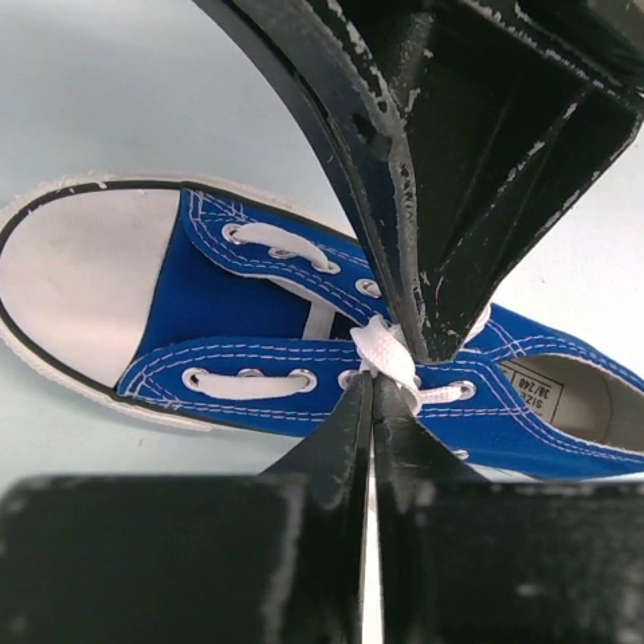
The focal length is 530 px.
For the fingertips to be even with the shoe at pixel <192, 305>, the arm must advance 3.0 centimetres.
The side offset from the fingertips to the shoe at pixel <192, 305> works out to 5.7 centimetres to the left.
